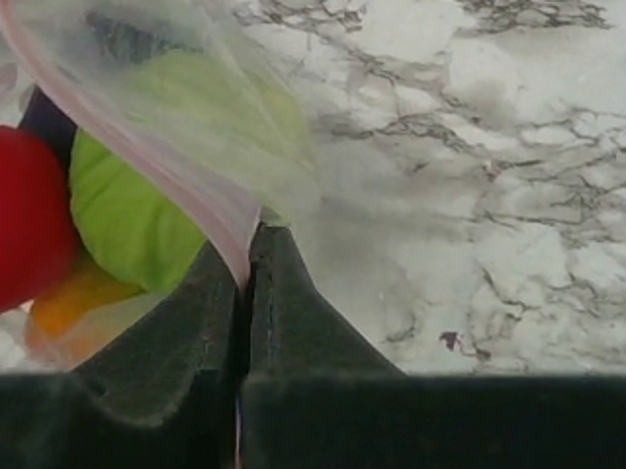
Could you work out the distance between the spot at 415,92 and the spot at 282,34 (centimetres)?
8.0 cm
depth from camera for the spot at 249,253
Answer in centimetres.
12.9 cm
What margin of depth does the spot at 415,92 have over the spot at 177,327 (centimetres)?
29.3 cm
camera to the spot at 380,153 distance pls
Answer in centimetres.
39.2 cm
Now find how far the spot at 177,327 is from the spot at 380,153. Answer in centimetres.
30.6 cm
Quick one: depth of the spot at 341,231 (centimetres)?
39.5 cm
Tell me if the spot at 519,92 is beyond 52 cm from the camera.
nope
